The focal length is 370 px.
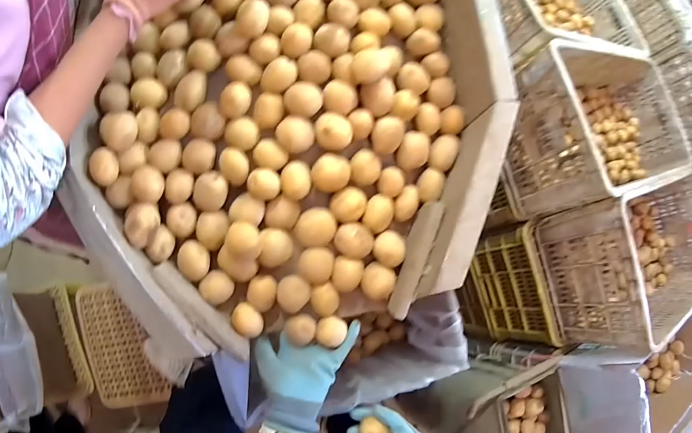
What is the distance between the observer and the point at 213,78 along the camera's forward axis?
44.7cm

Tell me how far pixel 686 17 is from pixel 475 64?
0.99 m

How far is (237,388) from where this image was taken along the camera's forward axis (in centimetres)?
54.1

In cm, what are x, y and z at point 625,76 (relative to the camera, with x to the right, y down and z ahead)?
(86.2, -46.7, 84.3)

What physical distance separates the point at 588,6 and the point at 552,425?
51.66 inches

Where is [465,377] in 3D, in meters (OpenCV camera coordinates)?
(0.286, 0.402, 0.807)

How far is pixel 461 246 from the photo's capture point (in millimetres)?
428

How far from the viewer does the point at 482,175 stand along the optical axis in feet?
1.42

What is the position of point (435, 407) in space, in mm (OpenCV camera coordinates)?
(229, 522, 877)

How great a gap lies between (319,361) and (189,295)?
0.19 m

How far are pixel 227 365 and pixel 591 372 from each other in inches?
30.81

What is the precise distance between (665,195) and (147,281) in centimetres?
130.6

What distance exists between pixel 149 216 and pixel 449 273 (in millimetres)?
368

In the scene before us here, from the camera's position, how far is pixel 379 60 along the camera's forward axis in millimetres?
438

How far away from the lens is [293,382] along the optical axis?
43.2 cm

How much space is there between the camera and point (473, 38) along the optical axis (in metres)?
0.46

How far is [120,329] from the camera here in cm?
86.0

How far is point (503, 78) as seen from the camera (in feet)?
1.45
